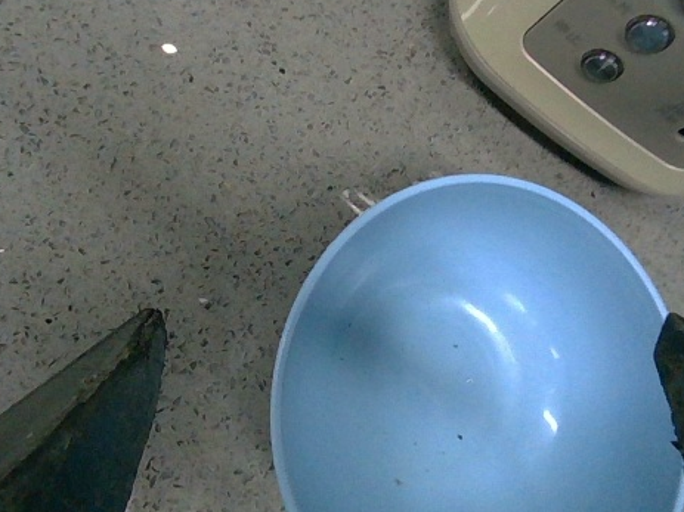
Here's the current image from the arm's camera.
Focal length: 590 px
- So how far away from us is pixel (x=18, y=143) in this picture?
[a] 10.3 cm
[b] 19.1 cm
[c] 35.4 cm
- b
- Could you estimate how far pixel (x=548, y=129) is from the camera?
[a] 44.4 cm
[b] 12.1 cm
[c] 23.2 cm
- c
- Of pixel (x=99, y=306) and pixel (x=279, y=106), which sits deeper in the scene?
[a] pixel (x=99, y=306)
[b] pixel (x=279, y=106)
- b
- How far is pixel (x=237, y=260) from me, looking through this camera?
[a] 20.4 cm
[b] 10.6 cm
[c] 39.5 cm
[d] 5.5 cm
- a
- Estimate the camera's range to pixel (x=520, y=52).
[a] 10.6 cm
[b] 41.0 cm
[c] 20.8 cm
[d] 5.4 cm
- c
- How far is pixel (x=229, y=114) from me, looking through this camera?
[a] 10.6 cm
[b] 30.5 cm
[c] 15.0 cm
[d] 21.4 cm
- d
